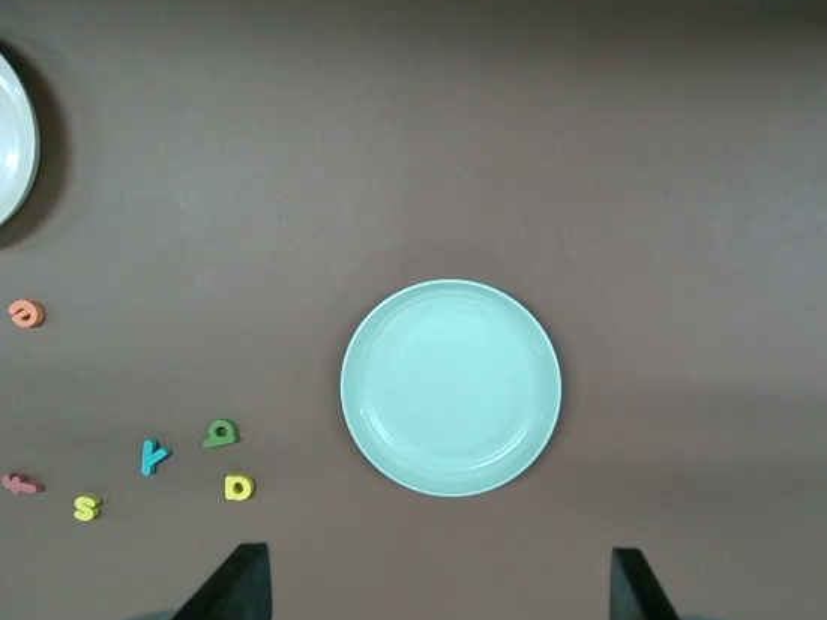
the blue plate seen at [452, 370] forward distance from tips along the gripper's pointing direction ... 37.7 cm
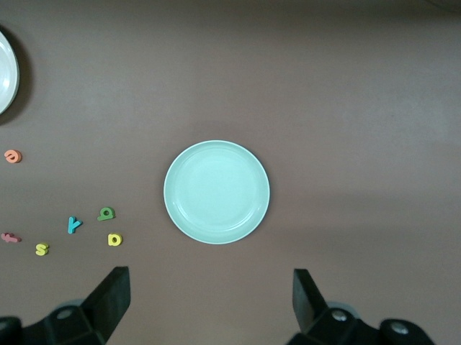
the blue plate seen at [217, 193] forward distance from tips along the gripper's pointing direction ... 37.7 cm
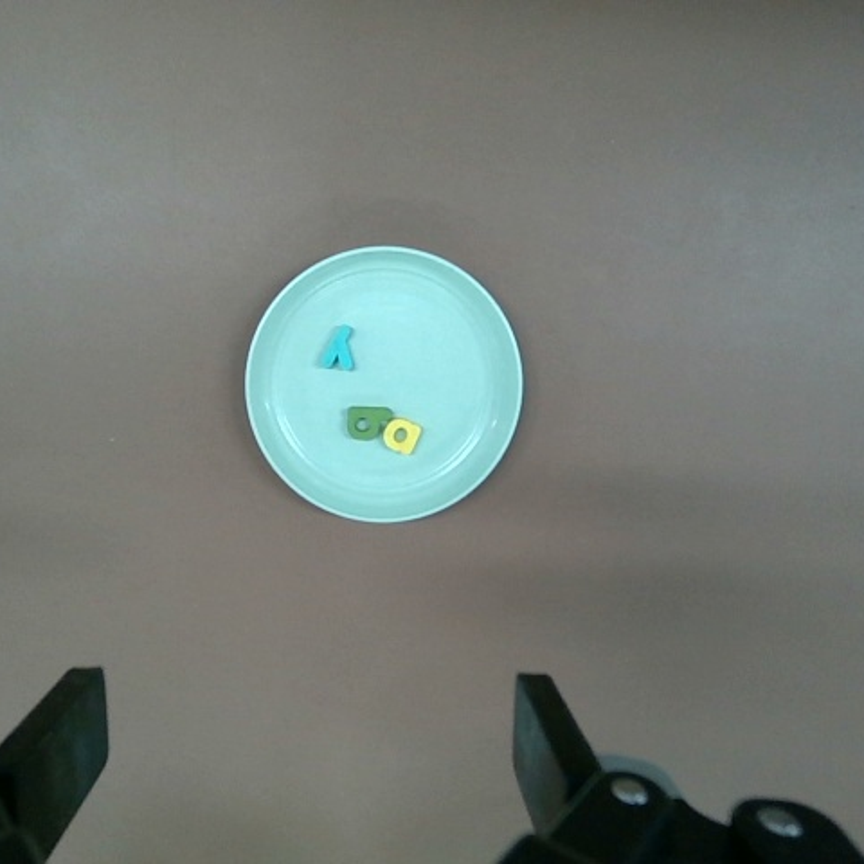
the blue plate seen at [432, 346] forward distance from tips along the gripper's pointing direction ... 35.9 cm
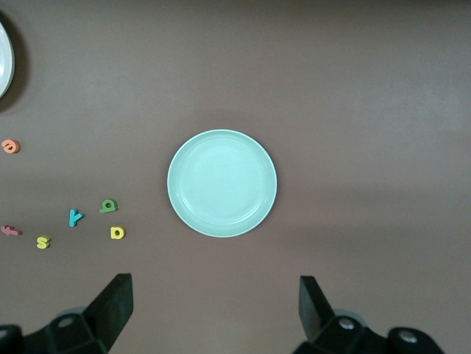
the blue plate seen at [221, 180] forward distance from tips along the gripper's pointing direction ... 37.4 cm
